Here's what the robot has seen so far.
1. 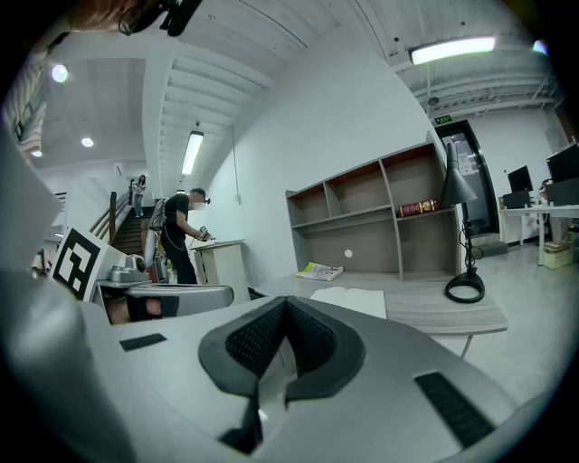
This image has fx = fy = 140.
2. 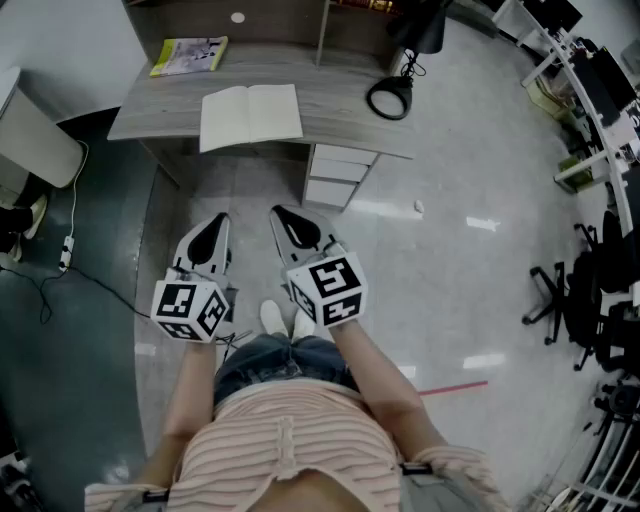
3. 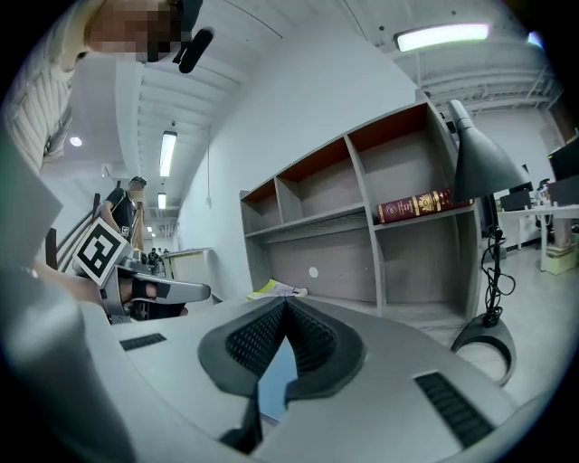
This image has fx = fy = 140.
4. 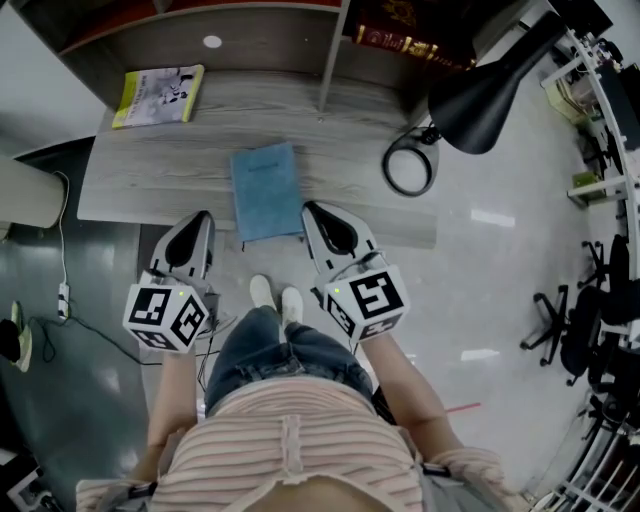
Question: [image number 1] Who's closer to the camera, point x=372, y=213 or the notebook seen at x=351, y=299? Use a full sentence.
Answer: Between the notebook seen at x=351, y=299 and point x=372, y=213, the nearer to the camera turns out to be the notebook seen at x=351, y=299.

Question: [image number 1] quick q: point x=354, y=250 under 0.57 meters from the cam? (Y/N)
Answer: N.

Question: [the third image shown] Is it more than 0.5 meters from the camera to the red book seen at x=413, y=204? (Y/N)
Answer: N.

